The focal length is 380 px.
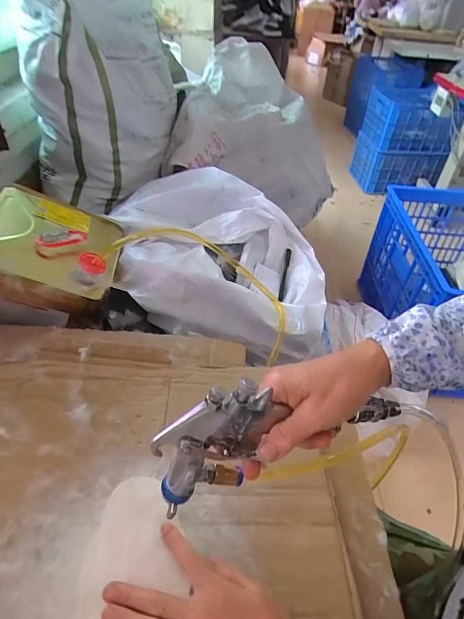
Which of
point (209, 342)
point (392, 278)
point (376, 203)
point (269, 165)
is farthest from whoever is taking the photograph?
point (376, 203)

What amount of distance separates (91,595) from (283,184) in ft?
3.533

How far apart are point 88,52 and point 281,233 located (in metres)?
0.549

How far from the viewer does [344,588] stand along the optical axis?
36.6 centimetres

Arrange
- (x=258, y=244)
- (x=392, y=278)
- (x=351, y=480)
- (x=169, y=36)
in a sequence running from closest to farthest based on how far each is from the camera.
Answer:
(x=351, y=480) < (x=258, y=244) < (x=392, y=278) < (x=169, y=36)

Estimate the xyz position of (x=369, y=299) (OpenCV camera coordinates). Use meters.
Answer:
(0.636, -0.048, 1.766)

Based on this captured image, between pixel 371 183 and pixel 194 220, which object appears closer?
pixel 194 220

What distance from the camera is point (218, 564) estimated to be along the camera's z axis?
351mm

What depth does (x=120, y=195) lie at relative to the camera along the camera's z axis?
1035 millimetres

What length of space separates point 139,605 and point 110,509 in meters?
0.094

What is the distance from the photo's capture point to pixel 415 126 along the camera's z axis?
7.443 feet

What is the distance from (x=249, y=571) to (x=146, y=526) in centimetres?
10.9

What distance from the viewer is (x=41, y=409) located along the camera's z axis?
1.532ft

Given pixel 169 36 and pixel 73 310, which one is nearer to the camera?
pixel 73 310

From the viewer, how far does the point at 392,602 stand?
1.265 ft

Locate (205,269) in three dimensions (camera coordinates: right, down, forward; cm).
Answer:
(-4.6, -7.0, 67.1)

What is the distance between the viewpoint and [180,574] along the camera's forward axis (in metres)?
0.351

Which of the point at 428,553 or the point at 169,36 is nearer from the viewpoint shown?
the point at 428,553

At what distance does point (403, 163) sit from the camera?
246.0cm

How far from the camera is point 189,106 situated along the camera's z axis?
3.322 ft

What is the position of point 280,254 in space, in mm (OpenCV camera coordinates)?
(107, -120, 836)

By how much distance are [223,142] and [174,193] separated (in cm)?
27.5

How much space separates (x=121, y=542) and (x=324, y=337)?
0.660 meters
